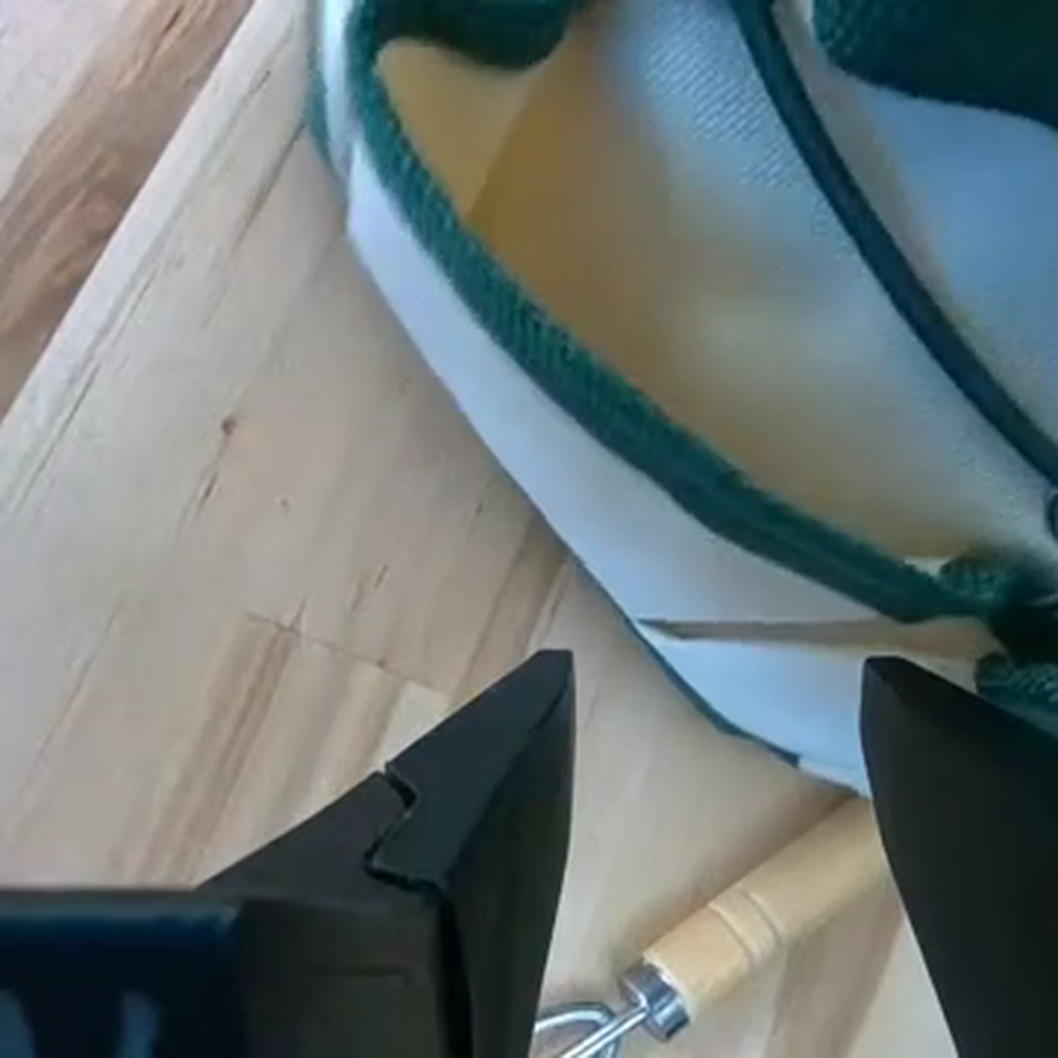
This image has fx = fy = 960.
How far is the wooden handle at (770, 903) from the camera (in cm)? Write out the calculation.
Real span ≈ 1.7 cm
Edges: (749, 873), (797, 939)
Span in pixels = √((797 - 749)² + (939 - 873)²) = 82 px
Depth = focal length × real span / span in pixels = 960 × 1.7 / 82 = 19.9 cm
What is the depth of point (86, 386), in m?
0.16
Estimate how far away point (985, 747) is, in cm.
7.8
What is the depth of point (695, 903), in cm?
20.4
